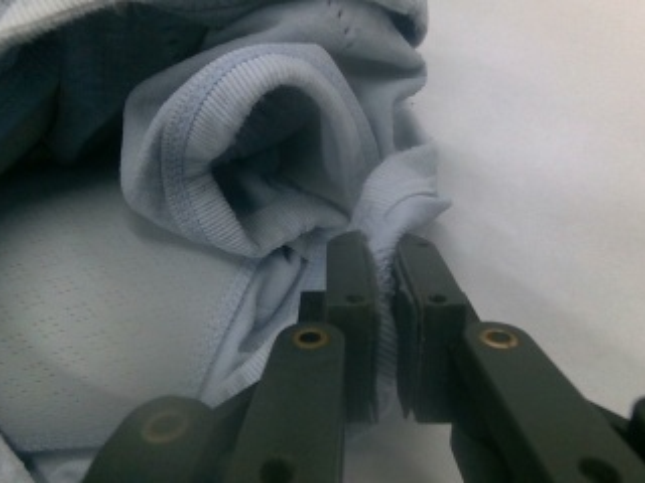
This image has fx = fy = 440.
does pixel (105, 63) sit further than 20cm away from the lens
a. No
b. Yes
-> a. No
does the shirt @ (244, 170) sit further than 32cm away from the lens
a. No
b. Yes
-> a. No
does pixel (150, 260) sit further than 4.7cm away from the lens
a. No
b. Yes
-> b. Yes
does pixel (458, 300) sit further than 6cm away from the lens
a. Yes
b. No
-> a. Yes
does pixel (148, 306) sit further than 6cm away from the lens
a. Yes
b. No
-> a. Yes
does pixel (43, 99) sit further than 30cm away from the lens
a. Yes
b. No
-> b. No
